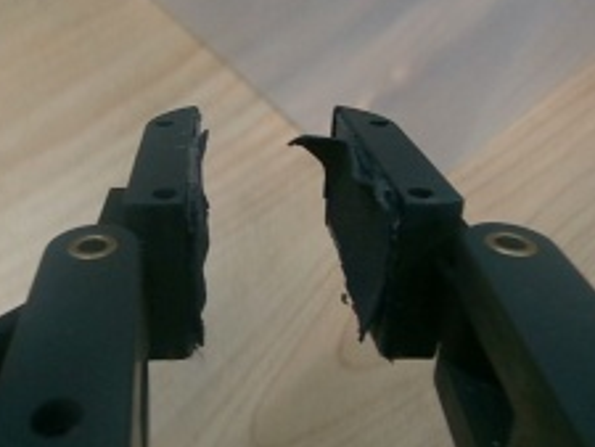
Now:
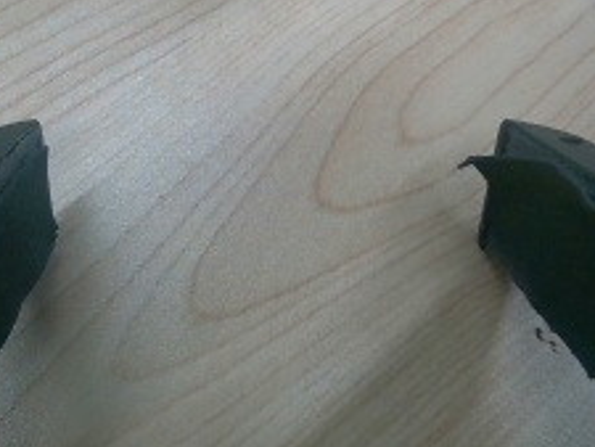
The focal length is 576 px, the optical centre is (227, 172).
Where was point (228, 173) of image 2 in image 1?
[276, 339]
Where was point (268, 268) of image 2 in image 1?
[305, 413]
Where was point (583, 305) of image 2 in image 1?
on the gripper
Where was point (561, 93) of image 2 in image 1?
hidden
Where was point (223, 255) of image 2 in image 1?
[273, 402]
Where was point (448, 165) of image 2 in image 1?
hidden
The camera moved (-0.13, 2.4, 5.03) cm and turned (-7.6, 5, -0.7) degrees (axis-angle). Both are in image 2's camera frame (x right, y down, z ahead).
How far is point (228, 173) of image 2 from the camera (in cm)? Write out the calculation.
Same point in image 1: (276, 339)
Lens distortion: small
Corrected for the turn = (276, 339) rotated by (7.6, -5, 0.7) degrees = (223, 259)
Parallax in y = 259 − 173 = 86 px
Pixels from centre = 259 − 172 = 87 px
Depth = (focal length × move down − pixels from centre × move ahead) / parallax = (576 × 2.4 − 87 × 5.03) / 86 = (1382.4 − 437.61) / 86 = 944.79 / 86 = 11.0 cm
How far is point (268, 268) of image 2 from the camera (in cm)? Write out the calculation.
Same point in image 1: (305, 413)
Lens distortion: small
Corrected for the turn = (305, 413) rotated by (7.6, -5, 0.7) degrees = (250, 327)
Parallax in y = 327 − 268 = 59 px
Pixels from centre = 327 − 172 = 155 px
Depth = (focal length × move down − pixels from centre × move ahead) / parallax = (576 × 2.4 − 155 × 5.03) / 59 = (1382.4 − 779.65) / 59 = 602.75 / 59 = 10.2 cm
